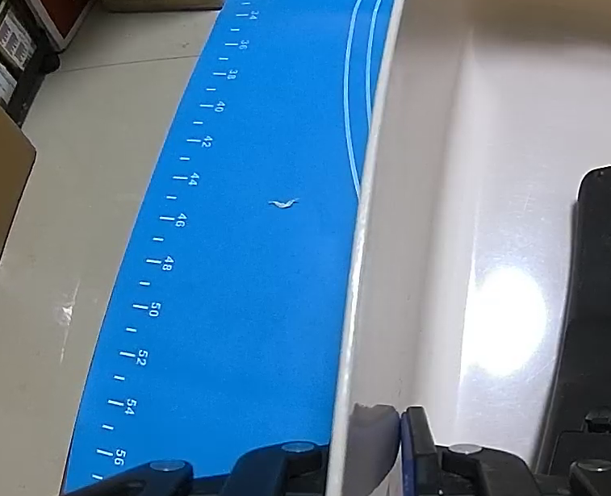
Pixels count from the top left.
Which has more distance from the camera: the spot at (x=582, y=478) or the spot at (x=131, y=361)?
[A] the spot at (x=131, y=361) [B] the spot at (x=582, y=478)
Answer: A
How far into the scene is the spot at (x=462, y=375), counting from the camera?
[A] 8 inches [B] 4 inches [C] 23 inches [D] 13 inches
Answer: A
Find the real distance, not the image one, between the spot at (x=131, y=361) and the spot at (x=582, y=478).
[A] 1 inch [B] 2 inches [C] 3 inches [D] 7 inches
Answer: D
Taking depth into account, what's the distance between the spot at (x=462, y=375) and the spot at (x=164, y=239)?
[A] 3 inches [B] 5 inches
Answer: B
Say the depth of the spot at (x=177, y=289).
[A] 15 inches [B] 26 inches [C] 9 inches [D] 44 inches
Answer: C
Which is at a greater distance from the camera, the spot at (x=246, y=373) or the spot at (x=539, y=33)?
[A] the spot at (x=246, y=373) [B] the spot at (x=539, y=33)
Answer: B
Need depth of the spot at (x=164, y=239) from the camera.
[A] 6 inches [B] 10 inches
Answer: B
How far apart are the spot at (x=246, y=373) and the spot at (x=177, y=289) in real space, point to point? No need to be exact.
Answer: 2 inches.
